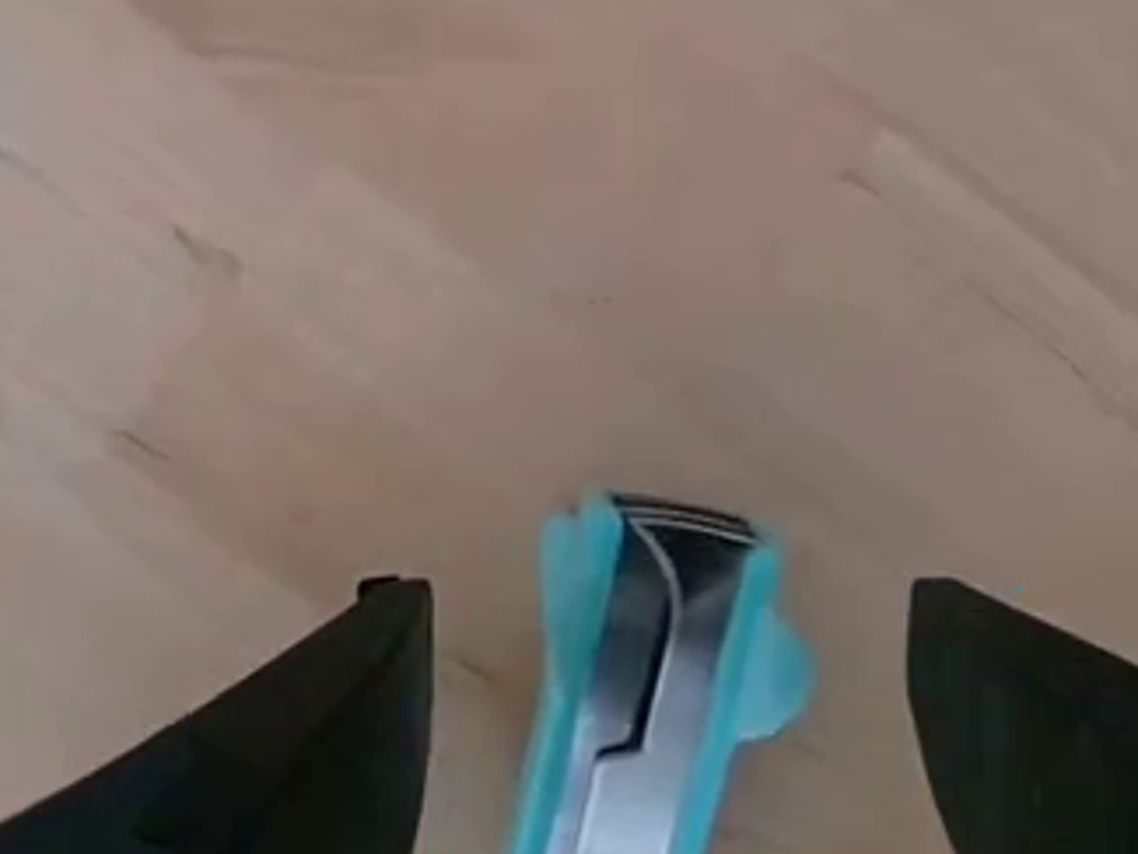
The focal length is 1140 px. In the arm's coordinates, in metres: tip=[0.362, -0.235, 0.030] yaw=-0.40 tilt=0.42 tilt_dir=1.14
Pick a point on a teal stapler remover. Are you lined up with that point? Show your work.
Teal stapler remover: at (642, 719)
Spot straight below the gripper: (665, 623)
Offset right in the image ≈ -0.003 m
Offset up in the image ≈ -0.011 m
Image right, in the arm's axes = (cos(yaw), sin(yaw)) = (cos(-0.40), sin(-0.40)) = (0.921, -0.389)
Image up, in the arm's axes = (-sin(yaw), cos(yaw)) = (0.389, 0.921)
Move = offset right × image right + offset up × image up = -0.003 × (0.921, -0.389) + (-0.011) × (0.389, 0.921) = (-0.007, -0.009) m
Goal = tip + move = (0.362, -0.235) + (-0.007, -0.009) = (0.355, -0.244) m
Length of the move = √((-0.007)² + (-0.009)²) = 0.011 m
Lined up (within 0.02 m)? 0.011 < 0.02, so yes
